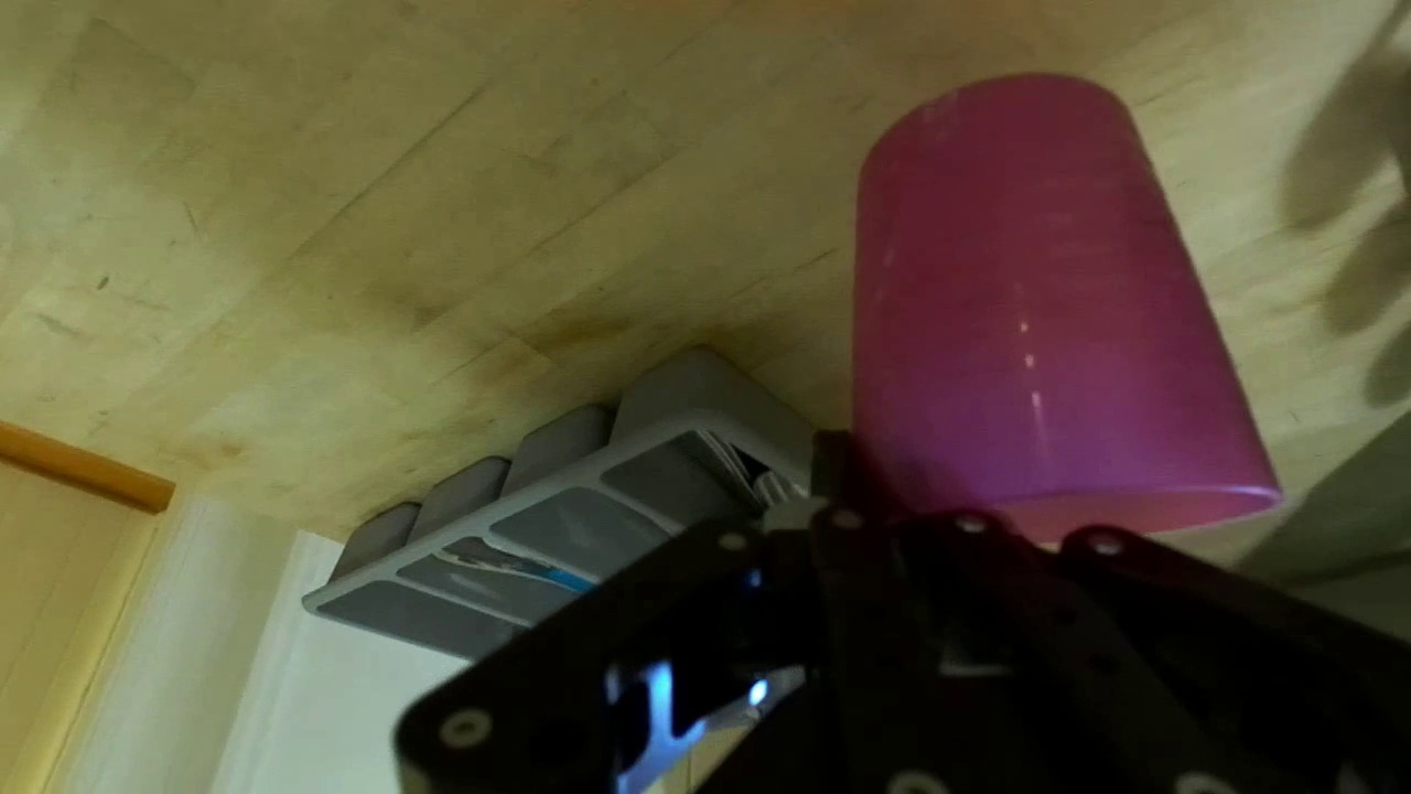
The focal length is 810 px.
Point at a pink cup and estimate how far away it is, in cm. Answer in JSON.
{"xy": [1042, 304], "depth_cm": 14.1}
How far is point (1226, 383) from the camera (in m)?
0.14
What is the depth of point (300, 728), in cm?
134.1
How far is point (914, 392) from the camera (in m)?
0.15
